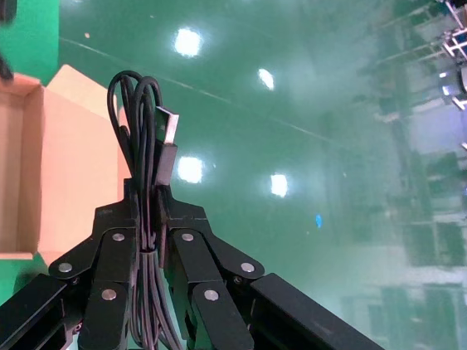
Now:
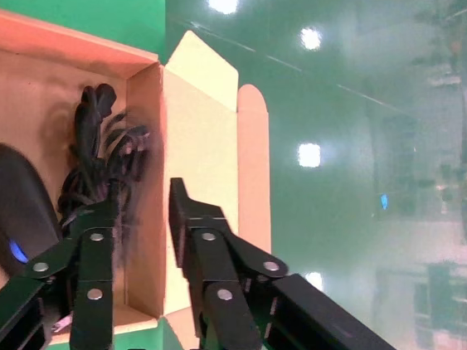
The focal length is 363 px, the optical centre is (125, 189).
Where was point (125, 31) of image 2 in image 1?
[16, 63]
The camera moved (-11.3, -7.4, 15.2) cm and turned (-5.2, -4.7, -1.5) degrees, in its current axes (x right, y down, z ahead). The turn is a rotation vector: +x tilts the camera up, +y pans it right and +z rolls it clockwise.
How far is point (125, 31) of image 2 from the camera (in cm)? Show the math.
Match in image 1: (16, 63)
Lens distortion: small
Without the rotation = (16, 63) rotated by (5.2, 4.7, 1.5) degrees = (48, 25)
Parallax in x = 48 - 125 = -77 px
Pixels from centre = 48 - 125 = -77 px
Depth = (focal length * move right - pixels from centre * move ahead) / parallax = (363 * (-11.3) - (-77) * 15.2) / (-77) = (-4101.9 - (-1170.4)) / (-77) = -2931.5 / (-77) = 38.1 cm
